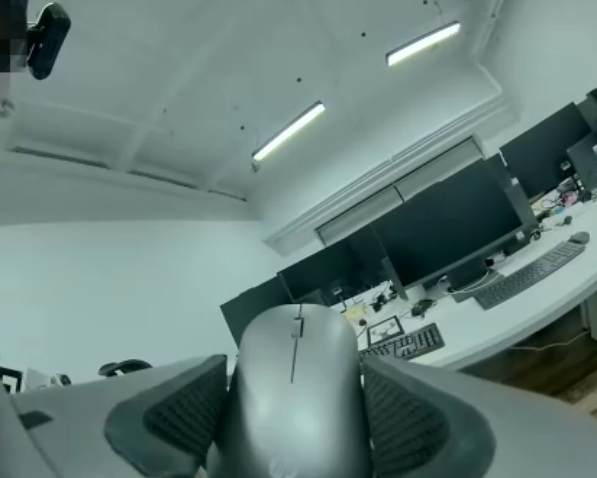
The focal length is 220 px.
Q1. Is the spot at pixel <134, 286> located more distant from the camera compared to the mouse at <293, 426>? Write 1 for yes and 0 for no.
A1. 1

Q2. Please tell me the depth of the spot at pixel <464, 86> as seen from the camera. I need it in feet.
A2. 9.4

Q3. Guess how far the spot at pixel <354, 361> is from the lens. I need it in feet.
A3. 0.3

